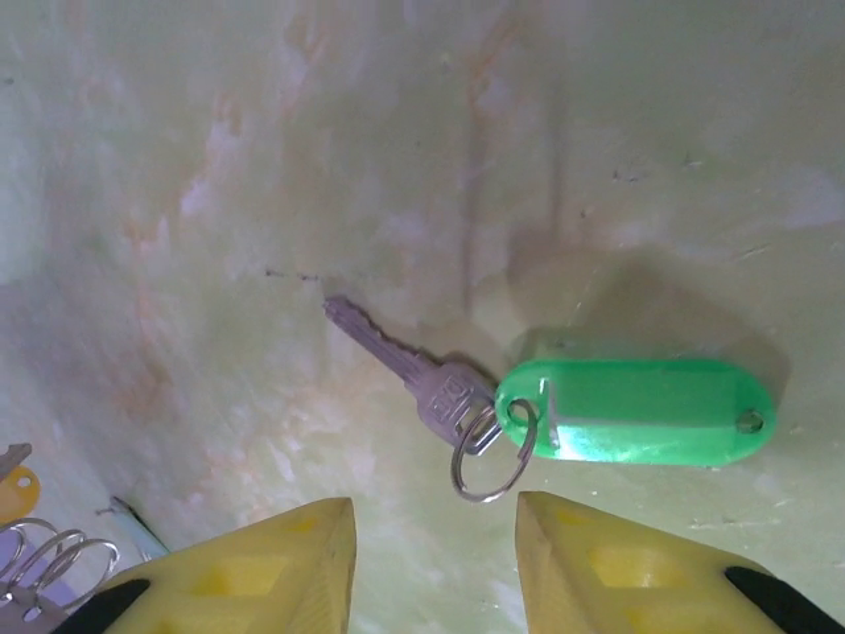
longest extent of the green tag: 4.9 centimeters
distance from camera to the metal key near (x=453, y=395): 12.0 centimeters
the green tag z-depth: 8.9 centimeters
